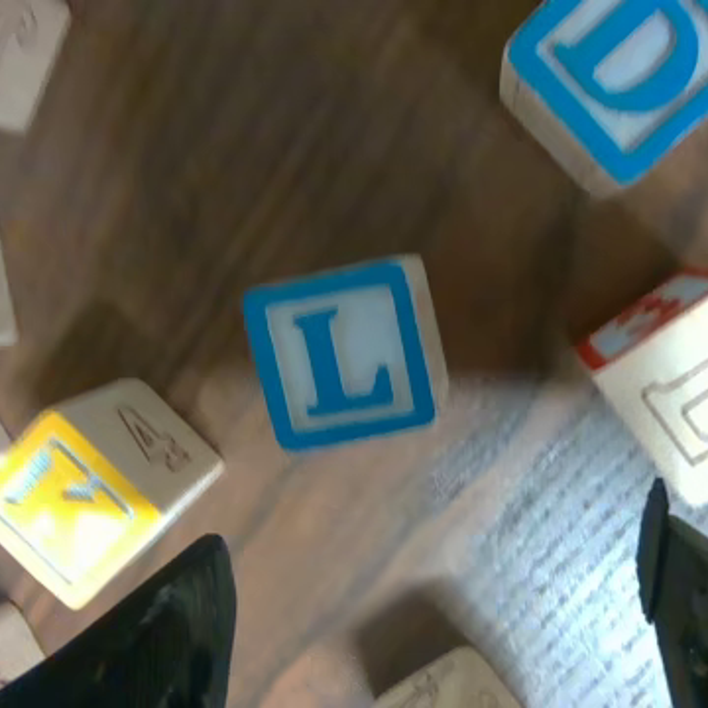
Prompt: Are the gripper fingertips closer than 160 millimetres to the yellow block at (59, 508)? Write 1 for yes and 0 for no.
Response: 1

